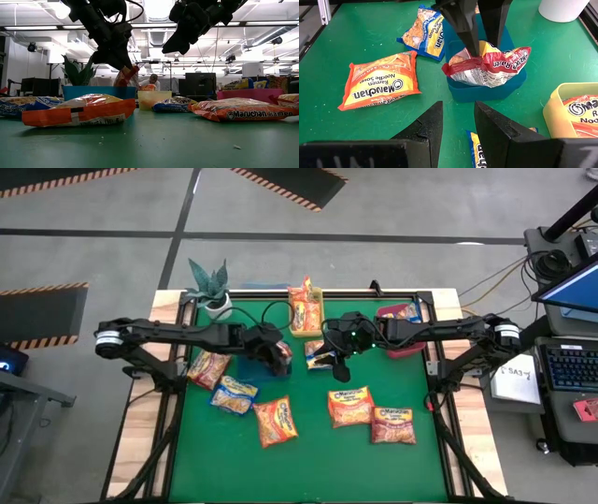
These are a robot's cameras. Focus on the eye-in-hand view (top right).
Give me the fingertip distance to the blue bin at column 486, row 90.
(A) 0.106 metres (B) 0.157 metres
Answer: B
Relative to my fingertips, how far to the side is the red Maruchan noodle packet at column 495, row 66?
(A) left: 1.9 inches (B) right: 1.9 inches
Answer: B
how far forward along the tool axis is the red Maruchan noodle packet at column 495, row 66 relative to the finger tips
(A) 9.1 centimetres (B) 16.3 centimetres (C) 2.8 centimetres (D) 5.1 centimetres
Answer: A
